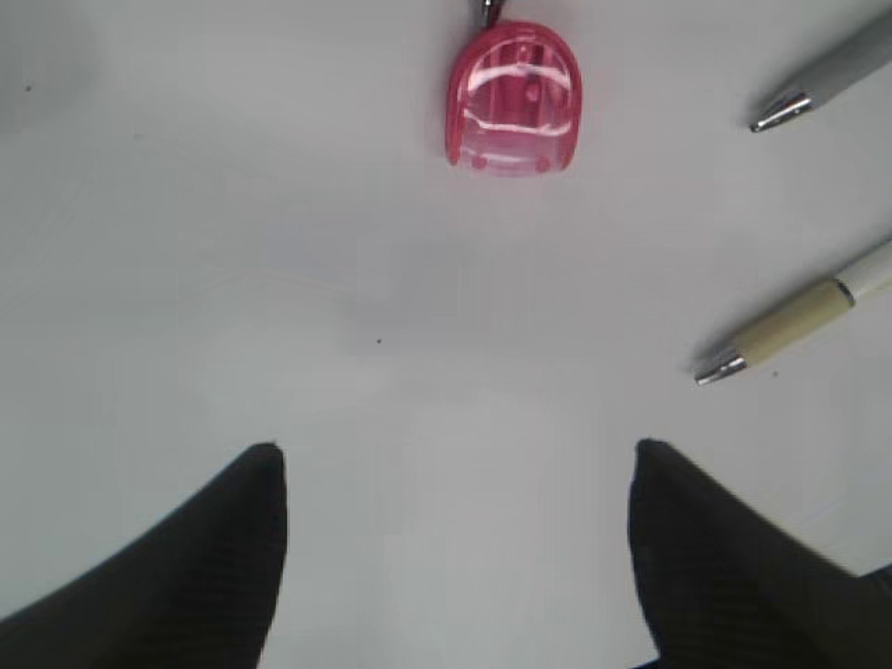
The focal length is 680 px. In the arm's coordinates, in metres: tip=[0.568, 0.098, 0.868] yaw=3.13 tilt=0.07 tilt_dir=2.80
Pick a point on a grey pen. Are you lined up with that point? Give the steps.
Grey pen: at (866, 52)
Spot straight below the gripper: (432, 286)
Offset right in the picture ≈ 0.121 m
Offset up in the picture ≈ 0.069 m
Picture right, in the arm's axes = (cos(yaw), sin(yaw)) = (cos(3.13), sin(3.13)) = (-1.000, 0.012)
Picture up, in the arm's axes = (-sin(yaw), cos(yaw)) = (-0.012, -1.000)
Move = offset right × picture right + offset up × picture up = 0.121 × (-1.000, 0.012) + 0.069 × (-0.012, -1.000) = (-0.122, -0.068) m
Target = tip + move = (0.568, 0.098) + (-0.122, -0.068) = (0.446, 0.030) m
Distance to move = √((-0.122)² + (-0.068)²) = 0.140 m
Lined up (within 0.02 m)? 0.140 ≥ 0.02, so no
